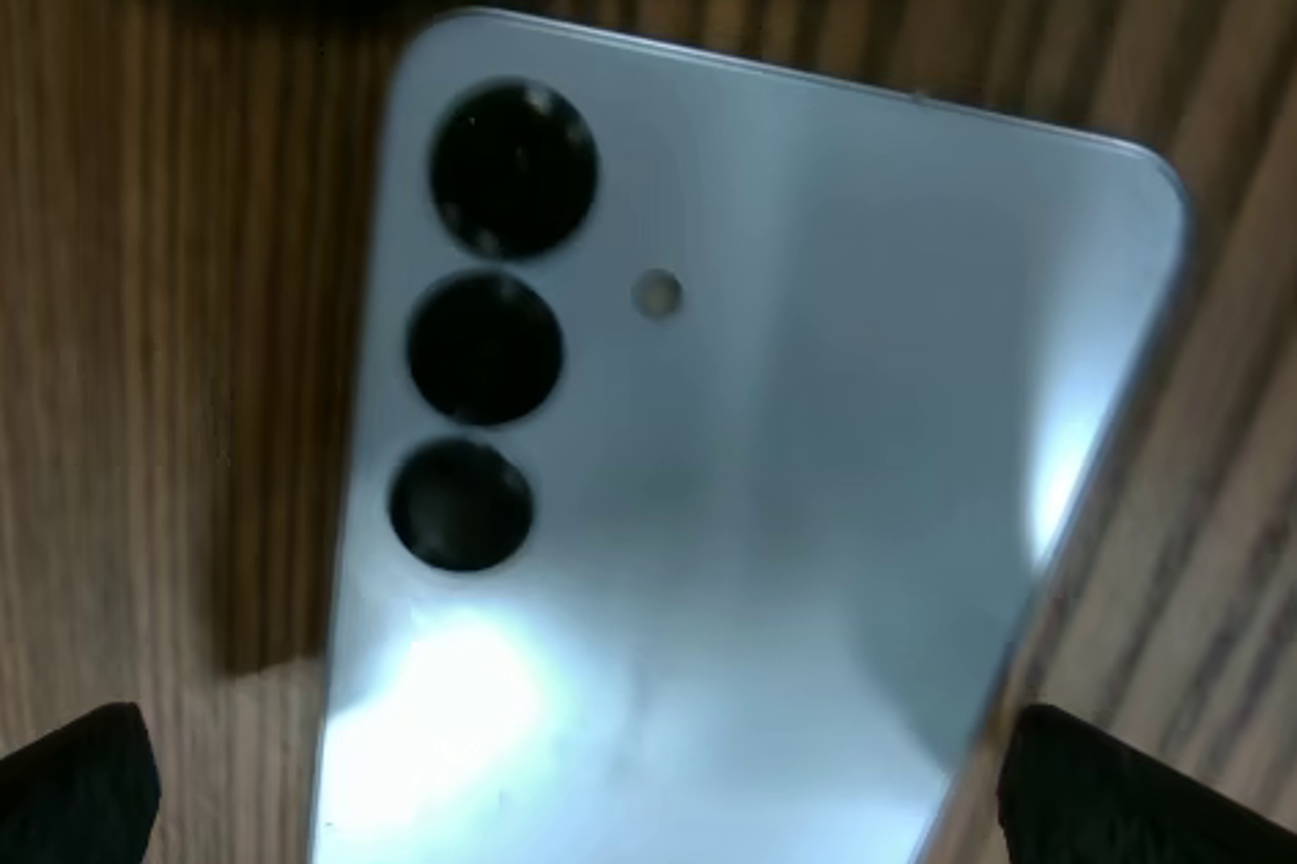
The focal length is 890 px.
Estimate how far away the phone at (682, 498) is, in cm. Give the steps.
Actual size ≈ 7.7 cm
Edges: (349, 462), (1058, 540)
Size in the image = √((1058 − 349)² + (540 − 462)²) = 713 px
Depth = focal length × actual size ÷ size in the image = 890 × 7.7 ÷ 713 = 9.6 cm
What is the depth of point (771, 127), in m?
0.082
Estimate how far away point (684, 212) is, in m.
0.086
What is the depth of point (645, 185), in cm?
8.5
